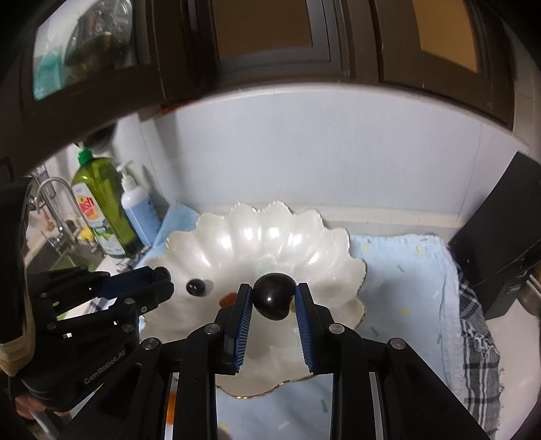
1. At which pixel can you see a glossy dark plum, and how far away, in cm?
(273,301), 12 centimeters
2. depth from camera for point (249,87)
In cm, please.
28 centimeters
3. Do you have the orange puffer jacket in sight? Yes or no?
No
